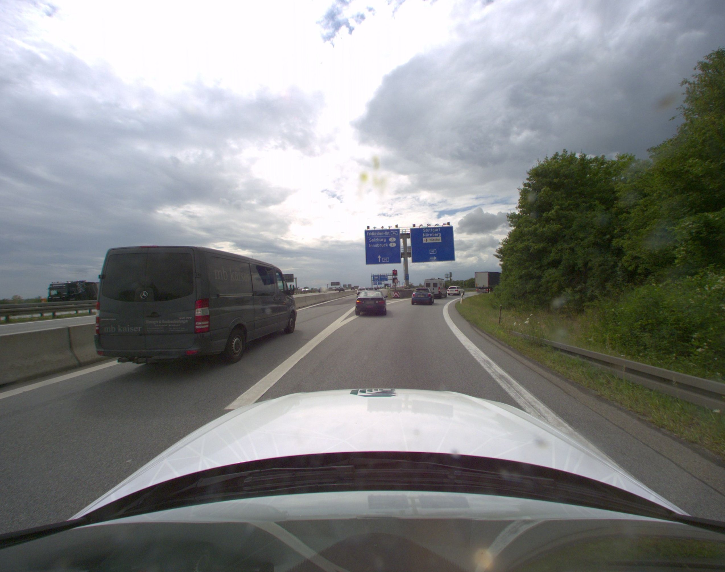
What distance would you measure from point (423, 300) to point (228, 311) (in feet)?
61.4

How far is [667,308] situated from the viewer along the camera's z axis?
604 cm

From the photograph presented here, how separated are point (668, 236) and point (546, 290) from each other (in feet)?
25.1

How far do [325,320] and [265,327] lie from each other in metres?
5.72

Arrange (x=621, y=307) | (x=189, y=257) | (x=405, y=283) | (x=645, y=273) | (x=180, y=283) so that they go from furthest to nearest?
(x=405, y=283)
(x=645, y=273)
(x=621, y=307)
(x=189, y=257)
(x=180, y=283)

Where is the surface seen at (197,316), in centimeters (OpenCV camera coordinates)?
(-271, 49, 462)

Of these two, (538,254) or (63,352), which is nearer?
(63,352)

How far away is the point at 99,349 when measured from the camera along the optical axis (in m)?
3.64

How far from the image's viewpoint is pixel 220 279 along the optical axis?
5.29 meters

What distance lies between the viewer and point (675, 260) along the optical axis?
7066 millimetres

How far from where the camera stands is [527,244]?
15047 millimetres

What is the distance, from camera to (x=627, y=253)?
9.93 m

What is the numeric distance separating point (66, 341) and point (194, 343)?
1430 mm

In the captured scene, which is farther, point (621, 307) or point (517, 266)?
point (517, 266)

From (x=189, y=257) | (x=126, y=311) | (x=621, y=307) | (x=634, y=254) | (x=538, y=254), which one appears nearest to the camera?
(x=126, y=311)

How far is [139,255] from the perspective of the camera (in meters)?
3.78

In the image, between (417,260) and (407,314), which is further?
(417,260)

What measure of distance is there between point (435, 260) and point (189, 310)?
42.7 meters

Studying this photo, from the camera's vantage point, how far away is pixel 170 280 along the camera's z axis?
162 inches

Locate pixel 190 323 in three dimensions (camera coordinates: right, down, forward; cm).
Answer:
(-271, 58, 445)

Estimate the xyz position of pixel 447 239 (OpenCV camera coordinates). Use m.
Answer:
(13.83, -7.35, 44.17)

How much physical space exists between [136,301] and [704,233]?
11955mm

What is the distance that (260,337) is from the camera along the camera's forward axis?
22.9ft
